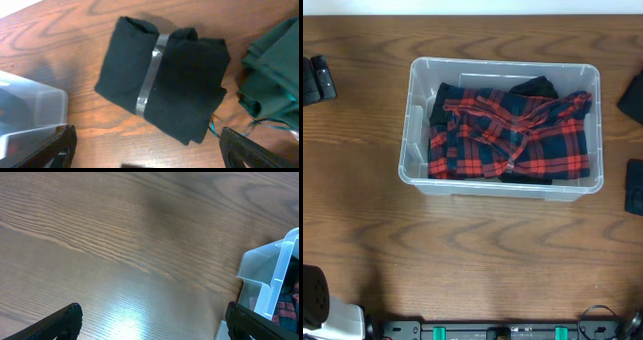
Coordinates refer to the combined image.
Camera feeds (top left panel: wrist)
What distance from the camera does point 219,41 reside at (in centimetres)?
18.7

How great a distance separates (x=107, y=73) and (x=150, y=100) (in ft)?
0.252

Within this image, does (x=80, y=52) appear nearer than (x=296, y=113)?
No

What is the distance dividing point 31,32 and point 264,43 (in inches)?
18.82

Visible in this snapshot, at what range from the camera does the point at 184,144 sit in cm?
21.3

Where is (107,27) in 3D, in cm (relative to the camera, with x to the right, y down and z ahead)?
(-8.0, -11.1, 29.8)

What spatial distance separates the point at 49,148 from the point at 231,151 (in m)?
0.093

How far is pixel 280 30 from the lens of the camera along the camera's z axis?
0.180 m

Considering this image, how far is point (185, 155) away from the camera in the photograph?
0.209 metres

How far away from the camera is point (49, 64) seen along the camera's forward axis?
1.086 feet

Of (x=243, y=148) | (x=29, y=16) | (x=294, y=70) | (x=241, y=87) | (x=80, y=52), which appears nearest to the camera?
(x=243, y=148)

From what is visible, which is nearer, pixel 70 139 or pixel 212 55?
pixel 70 139

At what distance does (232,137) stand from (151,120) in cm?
13.4

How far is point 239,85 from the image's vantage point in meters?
0.205

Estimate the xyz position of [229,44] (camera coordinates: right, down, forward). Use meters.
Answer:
(0.119, -0.057, 0.219)

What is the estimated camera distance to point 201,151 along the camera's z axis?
8.03 inches

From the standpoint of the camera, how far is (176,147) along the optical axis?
215 mm
